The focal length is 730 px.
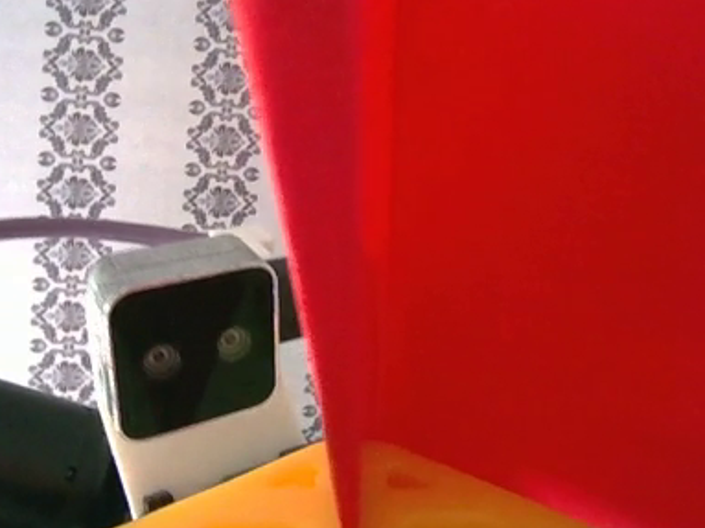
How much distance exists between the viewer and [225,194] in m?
0.69

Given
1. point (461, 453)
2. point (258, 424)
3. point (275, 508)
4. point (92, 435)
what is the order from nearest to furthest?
point (275, 508) < point (461, 453) < point (258, 424) < point (92, 435)

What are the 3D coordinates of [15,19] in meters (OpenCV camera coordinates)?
(-0.298, -0.216, 0.620)

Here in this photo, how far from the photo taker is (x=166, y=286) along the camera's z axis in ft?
0.51

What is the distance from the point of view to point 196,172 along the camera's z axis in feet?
2.24

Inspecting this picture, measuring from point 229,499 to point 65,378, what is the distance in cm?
67.7

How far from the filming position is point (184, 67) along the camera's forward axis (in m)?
0.66

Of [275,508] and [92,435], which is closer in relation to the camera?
[275,508]

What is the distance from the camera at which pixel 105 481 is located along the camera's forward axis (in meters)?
0.24

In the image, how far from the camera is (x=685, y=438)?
0.374 feet

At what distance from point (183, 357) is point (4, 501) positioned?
0.319ft

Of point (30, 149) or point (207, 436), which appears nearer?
point (207, 436)

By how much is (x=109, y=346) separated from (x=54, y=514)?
0.10m

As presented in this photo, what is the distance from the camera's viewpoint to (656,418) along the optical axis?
0.378 feet

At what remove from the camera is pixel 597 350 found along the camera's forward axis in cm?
11.7

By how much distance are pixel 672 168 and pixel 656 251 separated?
0.01 meters

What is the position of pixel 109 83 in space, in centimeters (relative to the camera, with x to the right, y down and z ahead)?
(-22.2, -16.5, 64.8)

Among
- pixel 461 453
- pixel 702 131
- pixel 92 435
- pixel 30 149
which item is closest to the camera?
pixel 702 131

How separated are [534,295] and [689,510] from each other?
0.132 feet

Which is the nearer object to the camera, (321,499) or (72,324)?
(321,499)

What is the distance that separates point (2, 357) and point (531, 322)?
0.67 metres

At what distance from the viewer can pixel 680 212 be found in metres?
0.11

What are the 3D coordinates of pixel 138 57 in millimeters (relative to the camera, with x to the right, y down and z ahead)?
(-196, -189, 649)
